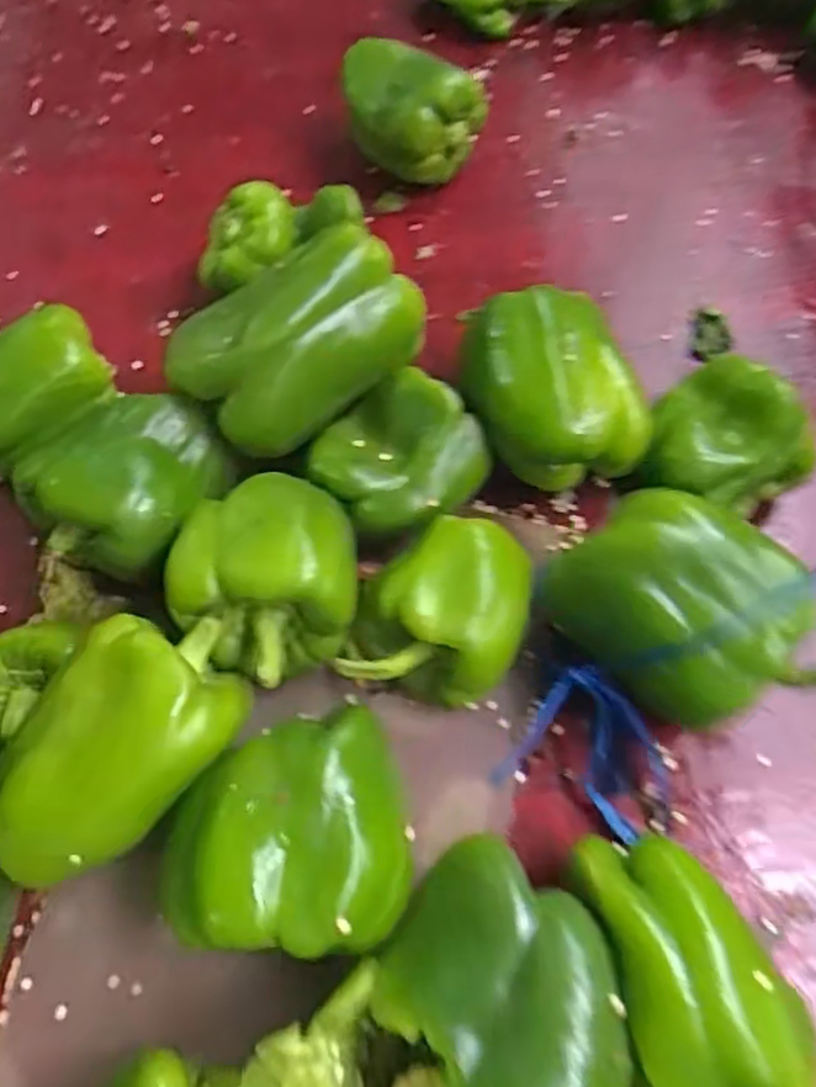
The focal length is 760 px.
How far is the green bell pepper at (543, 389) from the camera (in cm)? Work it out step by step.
Opposite edges: (509, 291), (605, 478)
True size ≈ 10.9 cm
Size in pixels = √((605 - 509)² + (478 - 291)²) = 210 px
Distance = focal length × true size / size in pixels = 760 × 10.9 / 210 = 39.4 cm
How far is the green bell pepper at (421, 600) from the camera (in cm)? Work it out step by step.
Opposite edges: (484, 517), (414, 698)
True size ≈ 8.7 cm
Size in pixels = √((484 - 414)² + (698 - 517)²) = 194 px
Distance = focal length × true size / size in pixels = 760 × 8.7 / 194 = 34.1 cm
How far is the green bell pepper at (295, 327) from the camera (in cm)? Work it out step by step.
Opposite edges: (181, 393), (382, 241)
True size ≈ 12.4 cm
Size in pixels = √((382 - 181)² + (393 - 241)²) = 252 px
Distance = focal length × true size / size in pixels = 760 × 12.4 / 252 = 37.4 cm
